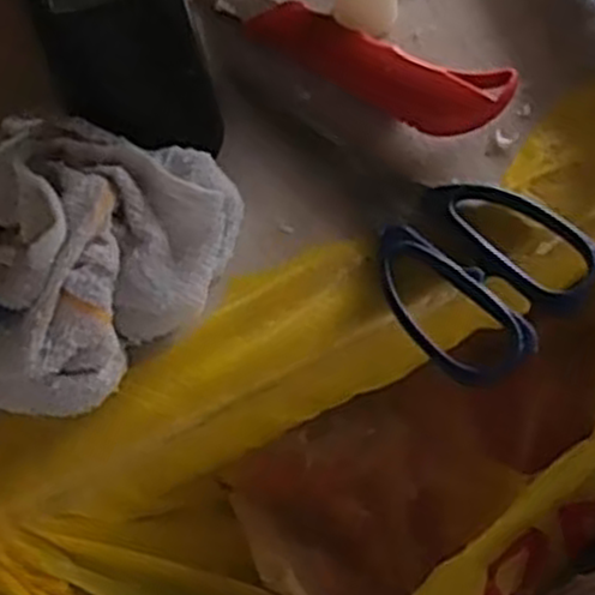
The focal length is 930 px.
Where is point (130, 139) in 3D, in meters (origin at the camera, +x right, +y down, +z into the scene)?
(-0.064, -0.060, 0.359)

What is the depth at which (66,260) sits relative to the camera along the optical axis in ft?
1.08

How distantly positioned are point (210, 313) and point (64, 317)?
0.06m

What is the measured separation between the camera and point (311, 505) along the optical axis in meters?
0.51

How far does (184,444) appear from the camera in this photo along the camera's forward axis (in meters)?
0.36

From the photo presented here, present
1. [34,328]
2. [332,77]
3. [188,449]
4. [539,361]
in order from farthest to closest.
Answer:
[539,361] → [332,77] → [188,449] → [34,328]

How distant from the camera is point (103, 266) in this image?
0.34 m

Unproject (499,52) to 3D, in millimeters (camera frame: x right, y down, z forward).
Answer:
(93, -113, 421)

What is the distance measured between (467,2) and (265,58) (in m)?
0.10

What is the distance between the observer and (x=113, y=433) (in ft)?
1.16

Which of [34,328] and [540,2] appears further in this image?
[540,2]

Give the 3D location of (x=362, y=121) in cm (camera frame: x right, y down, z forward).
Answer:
(2.9, -7.6, 40.1)

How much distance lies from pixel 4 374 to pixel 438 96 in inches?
8.16

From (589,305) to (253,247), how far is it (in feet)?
0.59

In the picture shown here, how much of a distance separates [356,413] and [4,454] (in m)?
0.19

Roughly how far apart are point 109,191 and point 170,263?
0.03 metres

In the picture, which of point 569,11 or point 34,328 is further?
point 569,11

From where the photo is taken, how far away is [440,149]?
0.39 meters

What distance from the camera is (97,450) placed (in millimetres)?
353

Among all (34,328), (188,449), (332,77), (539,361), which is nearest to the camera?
(34,328)

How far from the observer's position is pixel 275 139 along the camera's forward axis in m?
0.41

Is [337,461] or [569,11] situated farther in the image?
[337,461]

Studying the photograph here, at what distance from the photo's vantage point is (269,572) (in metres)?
0.45
